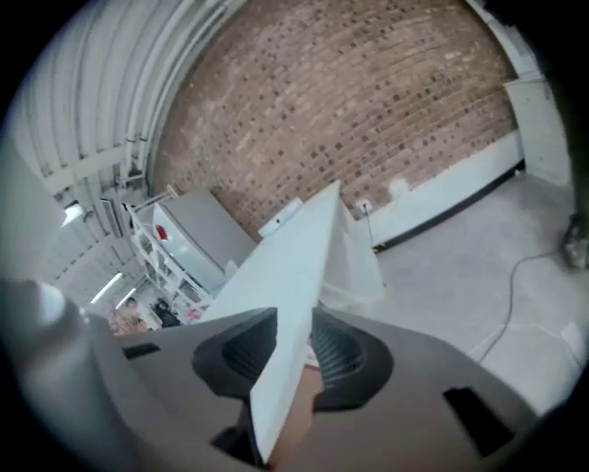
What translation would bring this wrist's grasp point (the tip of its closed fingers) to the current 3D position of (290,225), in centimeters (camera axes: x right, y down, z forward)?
(-1.7, -11.8, 63.9)

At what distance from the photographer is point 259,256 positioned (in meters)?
0.662

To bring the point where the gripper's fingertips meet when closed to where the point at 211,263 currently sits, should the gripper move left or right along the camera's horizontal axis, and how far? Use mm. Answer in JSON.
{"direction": "left", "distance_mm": 678}

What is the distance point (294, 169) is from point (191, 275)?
147.1 centimetres

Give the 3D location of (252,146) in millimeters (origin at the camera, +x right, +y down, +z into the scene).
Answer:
(-357, -776, 1035)

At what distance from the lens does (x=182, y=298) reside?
84.73 inches

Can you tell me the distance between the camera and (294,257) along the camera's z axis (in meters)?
0.386

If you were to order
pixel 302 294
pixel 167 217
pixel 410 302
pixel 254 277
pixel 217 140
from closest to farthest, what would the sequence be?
pixel 302 294, pixel 254 277, pixel 410 302, pixel 167 217, pixel 217 140

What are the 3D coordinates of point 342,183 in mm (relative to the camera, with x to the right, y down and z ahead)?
(377, -421, 1024)

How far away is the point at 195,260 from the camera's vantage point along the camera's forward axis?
1071 millimetres

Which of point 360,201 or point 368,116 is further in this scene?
point 360,201

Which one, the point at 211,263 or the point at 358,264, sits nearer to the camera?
the point at 358,264

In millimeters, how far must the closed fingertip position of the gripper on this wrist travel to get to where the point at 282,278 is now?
233

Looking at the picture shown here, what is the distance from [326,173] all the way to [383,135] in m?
0.506

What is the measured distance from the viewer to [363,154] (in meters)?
0.863

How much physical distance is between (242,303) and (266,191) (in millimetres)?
1072

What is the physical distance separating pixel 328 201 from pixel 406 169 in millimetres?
790

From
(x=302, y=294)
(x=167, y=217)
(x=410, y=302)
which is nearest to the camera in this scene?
(x=302, y=294)

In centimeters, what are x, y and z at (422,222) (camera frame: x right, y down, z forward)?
(106.8, -12.5, 91.8)

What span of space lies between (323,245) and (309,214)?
35.0 centimetres

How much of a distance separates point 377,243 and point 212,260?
1442mm

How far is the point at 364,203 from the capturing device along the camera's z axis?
1.049 metres

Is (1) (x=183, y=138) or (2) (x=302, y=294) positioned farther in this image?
(1) (x=183, y=138)

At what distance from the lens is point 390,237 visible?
1081mm

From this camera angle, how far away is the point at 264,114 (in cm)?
87.1

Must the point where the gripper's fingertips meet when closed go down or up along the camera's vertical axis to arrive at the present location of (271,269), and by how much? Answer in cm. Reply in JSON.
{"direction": "down", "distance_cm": 4.7}

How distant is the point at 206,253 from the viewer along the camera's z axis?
3.422 ft
